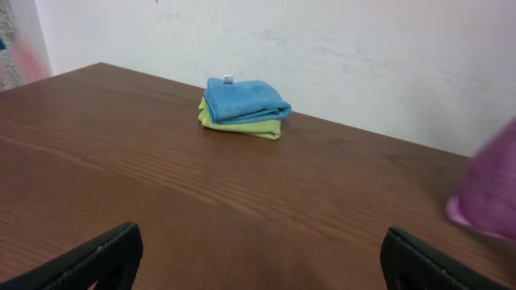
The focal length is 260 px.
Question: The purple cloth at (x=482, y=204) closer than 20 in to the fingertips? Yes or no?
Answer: Yes

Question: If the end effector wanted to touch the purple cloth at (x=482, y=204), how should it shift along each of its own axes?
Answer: Right 10.8 in, down 5.3 in, forward 7.3 in

